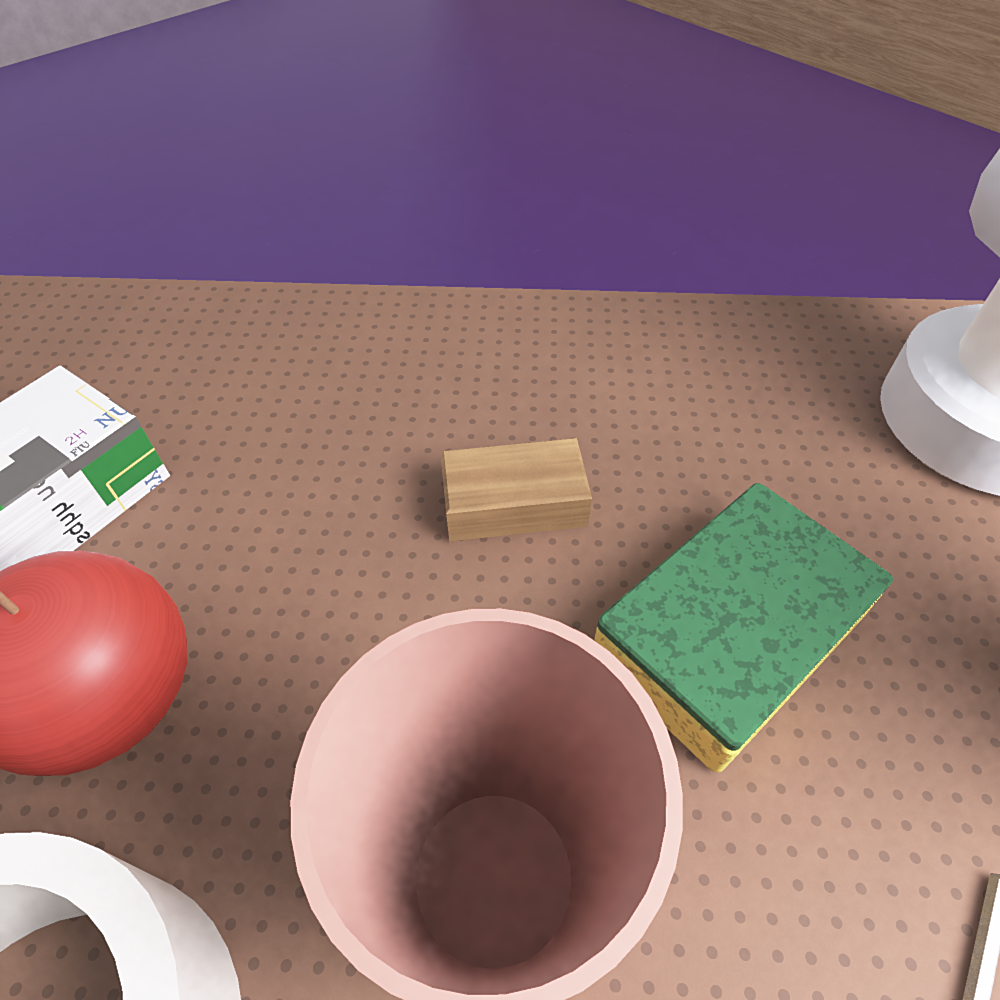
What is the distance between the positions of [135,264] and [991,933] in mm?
2201

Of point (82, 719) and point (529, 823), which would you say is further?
point (529, 823)

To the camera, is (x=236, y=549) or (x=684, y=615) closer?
(x=684, y=615)

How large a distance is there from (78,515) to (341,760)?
0.190 meters

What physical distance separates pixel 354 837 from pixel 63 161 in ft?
9.037

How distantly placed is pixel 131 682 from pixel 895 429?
0.312 meters

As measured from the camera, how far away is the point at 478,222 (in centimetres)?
205.4

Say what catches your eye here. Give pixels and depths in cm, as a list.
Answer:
- cup (486, 810): 22.4 cm
- sponge (739, 620): 23.7 cm

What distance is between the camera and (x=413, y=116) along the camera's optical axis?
244.5cm

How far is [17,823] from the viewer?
227 mm

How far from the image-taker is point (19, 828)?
226mm

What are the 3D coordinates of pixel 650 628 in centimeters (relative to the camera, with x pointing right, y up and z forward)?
(4.9, -4.2, 23.5)

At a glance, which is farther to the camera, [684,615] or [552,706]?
[684,615]

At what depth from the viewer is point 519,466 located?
11.26 inches

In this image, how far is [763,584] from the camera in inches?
9.66

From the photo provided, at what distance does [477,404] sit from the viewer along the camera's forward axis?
0.337m

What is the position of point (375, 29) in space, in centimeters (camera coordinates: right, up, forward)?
(-49.9, 188.7, 289.7)

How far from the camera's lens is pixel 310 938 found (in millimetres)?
207
